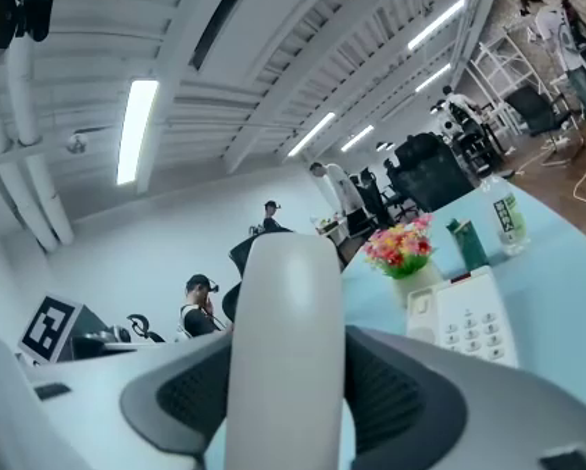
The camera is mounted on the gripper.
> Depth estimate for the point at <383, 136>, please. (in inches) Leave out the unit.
178.3
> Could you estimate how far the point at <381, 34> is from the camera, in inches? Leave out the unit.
96.0
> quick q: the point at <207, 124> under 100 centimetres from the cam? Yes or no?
No
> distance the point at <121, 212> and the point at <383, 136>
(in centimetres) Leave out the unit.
543.0
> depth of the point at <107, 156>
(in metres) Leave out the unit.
1.899
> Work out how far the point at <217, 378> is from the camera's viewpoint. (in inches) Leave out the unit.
3.2
